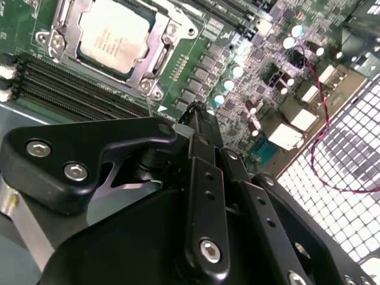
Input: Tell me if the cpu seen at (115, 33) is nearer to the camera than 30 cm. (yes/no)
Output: Yes
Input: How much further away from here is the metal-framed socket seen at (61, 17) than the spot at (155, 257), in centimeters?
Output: 11.0 cm
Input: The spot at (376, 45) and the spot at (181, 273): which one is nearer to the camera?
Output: The spot at (181, 273)
